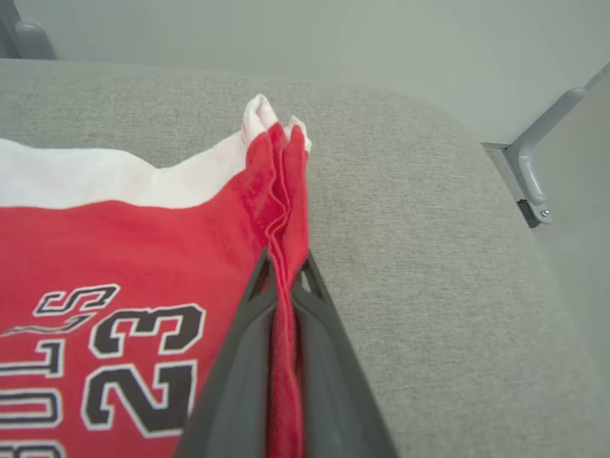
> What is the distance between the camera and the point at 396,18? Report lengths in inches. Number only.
19.0
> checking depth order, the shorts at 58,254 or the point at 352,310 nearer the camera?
shorts at 58,254
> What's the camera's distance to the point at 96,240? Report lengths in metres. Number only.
0.139
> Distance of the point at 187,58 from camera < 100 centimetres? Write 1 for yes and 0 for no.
1
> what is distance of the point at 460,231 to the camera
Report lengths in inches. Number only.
8.9
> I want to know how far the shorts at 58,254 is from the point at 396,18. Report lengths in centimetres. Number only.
54.2
